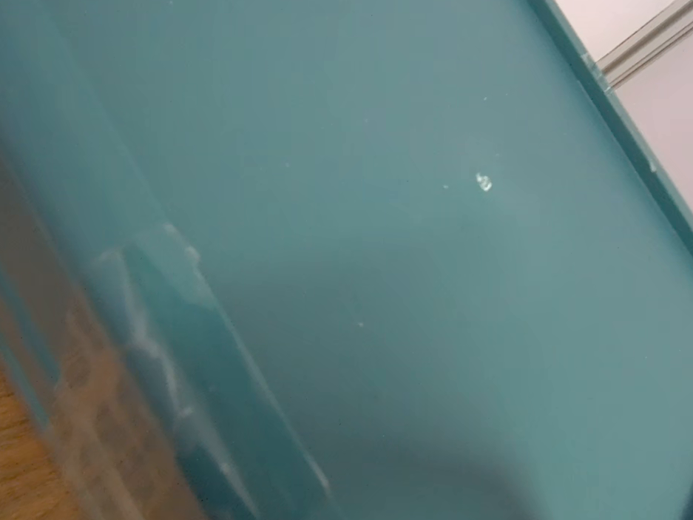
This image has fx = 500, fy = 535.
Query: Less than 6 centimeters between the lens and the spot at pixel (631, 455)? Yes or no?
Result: no
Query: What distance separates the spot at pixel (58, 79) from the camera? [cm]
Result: Around 7.4 centimeters.
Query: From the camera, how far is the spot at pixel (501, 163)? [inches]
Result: Close to 5.5 inches.
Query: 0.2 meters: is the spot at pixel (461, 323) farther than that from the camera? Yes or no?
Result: no
